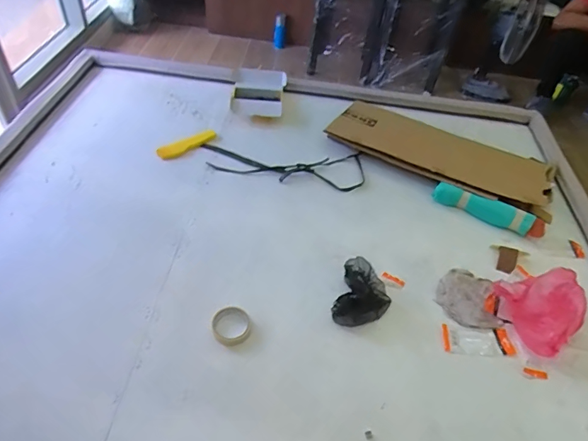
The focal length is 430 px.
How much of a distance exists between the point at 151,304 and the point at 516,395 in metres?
0.867

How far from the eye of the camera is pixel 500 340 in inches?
41.45

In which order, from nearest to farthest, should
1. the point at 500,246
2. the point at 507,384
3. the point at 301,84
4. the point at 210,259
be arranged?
the point at 507,384, the point at 210,259, the point at 500,246, the point at 301,84

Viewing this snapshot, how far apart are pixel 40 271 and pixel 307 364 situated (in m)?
0.736

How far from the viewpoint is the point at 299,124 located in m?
1.568

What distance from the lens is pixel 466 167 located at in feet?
4.758

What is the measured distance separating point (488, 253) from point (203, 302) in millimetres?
817

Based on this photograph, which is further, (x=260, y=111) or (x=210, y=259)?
(x=260, y=111)

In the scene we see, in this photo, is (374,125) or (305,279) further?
(374,125)

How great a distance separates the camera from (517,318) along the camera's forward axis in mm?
1079

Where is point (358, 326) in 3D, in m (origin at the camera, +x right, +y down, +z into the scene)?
(0.156, 0.257, 1.054)

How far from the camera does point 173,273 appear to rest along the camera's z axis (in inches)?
43.70

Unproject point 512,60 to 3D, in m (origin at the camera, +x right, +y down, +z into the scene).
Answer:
(1.219, -0.894, 2.368)

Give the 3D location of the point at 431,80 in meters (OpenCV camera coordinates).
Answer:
(0.826, -0.840, 2.568)

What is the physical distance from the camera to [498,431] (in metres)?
0.914

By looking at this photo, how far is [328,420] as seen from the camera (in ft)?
2.929

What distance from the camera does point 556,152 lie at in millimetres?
1598

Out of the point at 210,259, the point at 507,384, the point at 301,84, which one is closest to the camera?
the point at 507,384

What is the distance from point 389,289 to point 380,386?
0.820 feet

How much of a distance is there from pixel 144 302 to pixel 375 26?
80.27 inches

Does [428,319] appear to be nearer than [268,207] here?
Yes

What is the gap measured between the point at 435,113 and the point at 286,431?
1467 mm

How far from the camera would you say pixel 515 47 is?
2.389 m
